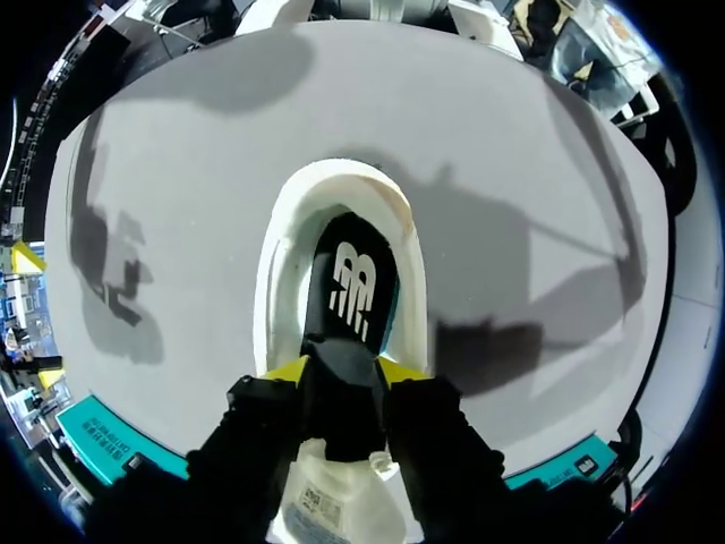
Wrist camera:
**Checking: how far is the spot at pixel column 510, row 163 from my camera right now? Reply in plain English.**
In camera coordinates, the spot at pixel column 510, row 163 has a depth of 17.8 cm.

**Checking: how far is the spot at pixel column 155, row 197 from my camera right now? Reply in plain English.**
In camera coordinates, the spot at pixel column 155, row 197 has a depth of 18.8 cm.

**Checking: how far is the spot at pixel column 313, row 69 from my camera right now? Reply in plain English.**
In camera coordinates, the spot at pixel column 313, row 69 has a depth of 17.3 cm.

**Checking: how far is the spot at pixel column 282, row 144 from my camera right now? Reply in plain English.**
In camera coordinates, the spot at pixel column 282, row 144 has a depth of 18.2 cm.

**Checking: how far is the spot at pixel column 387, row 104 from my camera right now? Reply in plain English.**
In camera coordinates, the spot at pixel column 387, row 104 has a depth of 17.6 cm.

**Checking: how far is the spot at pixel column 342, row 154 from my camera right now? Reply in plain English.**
In camera coordinates, the spot at pixel column 342, row 154 has a depth of 18.2 cm.

